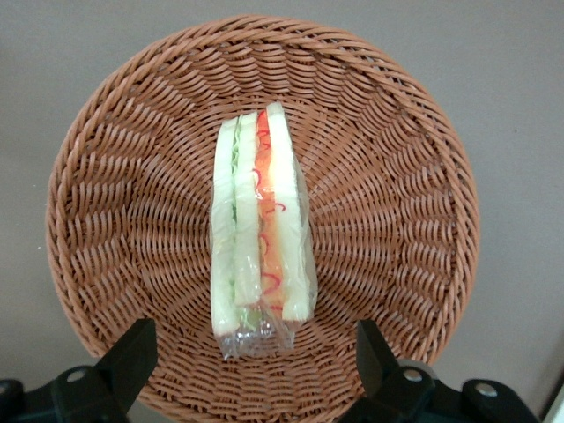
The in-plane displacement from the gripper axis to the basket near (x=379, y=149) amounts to 8.5 centimetres to the right and 8.6 centimetres up.
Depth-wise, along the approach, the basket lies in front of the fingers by 11.1 centimetres.
